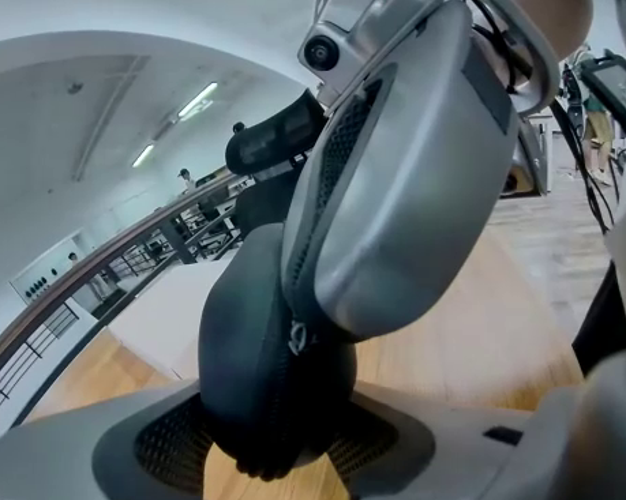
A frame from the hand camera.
[INFO] distance from camera to the surface at <134, 128> (m): 2.95
[INFO] depth reading for the surface at <176, 331> (m): 0.22
[INFO] the surface at <89, 203> depth value (m): 2.97
[INFO] nearer the camera, the surface at <72, 232> or the surface at <122, 239>: surface at <122, 239>
